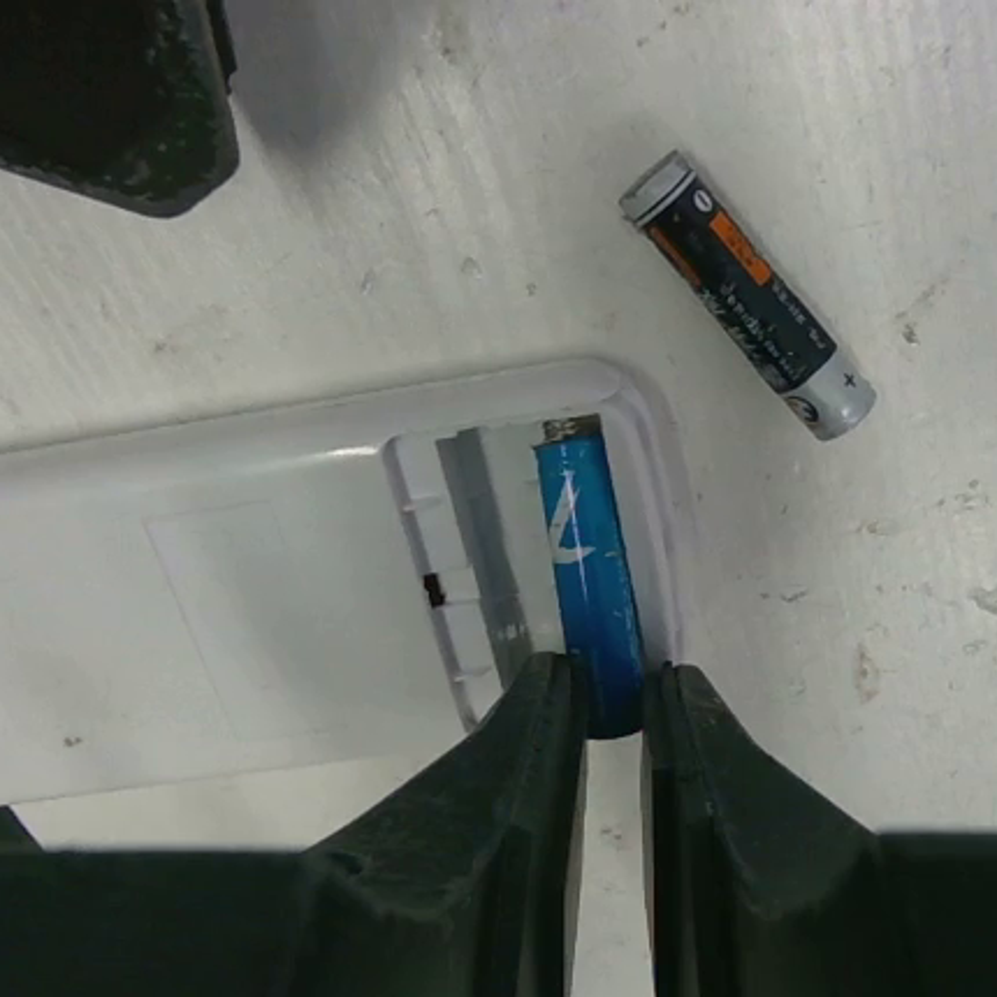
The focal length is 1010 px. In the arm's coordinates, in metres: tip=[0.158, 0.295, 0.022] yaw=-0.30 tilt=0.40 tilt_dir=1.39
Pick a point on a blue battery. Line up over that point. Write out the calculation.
Blue battery: pixel (576, 474)
Spot straight below the gripper: (612, 678)
Offset right in the image ≈ -0.005 m
Offset up in the image ≈ 0.033 m
Image right, in the arm's axes = (cos(yaw), sin(yaw)) = (cos(-0.30), sin(-0.30)) = (0.955, -0.296)
Image up, in the arm's axes = (-sin(yaw), cos(yaw)) = (0.296, 0.955)
Move = offset right × image right + offset up × image up = -0.005 × (0.955, -0.296) + 0.033 × (0.296, 0.955) = (0.005, 0.033) m
Goal = tip + move = (0.158, 0.295) + (0.005, 0.033) = (0.163, 0.328) m
Distance to move = √(0.005² + 0.033²) = 0.033 m
Lined up before the move (within 0.02 m)? 0.033 ≥ 0.02, so no
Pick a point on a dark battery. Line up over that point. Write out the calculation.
Dark battery: pixel (671, 207)
Spot straight below the gripper: (612, 678)
Offset right in the image ≈ 0.007 m
Offset up in the image ≈ 0.066 m
Image right, in the arm's axes = (cos(yaw), sin(yaw)) = (cos(-0.30), sin(-0.30)) = (0.955, -0.296)
Image up, in the arm's axes = (-sin(yaw), cos(yaw)) = (0.296, 0.955)
Move = offset right × image right + offset up × image up = 0.007 × (0.955, -0.296) + 0.066 × (0.296, 0.955) = (0.026, 0.061) m
Goal = tip + move = (0.158, 0.295) + (0.026, 0.061) = (0.184, 0.356) m
Distance to move = √(0.026² + 0.061²) = 0.066 m
Lined up before the move (within 0.02 m)? 0.066 ≥ 0.02, so no
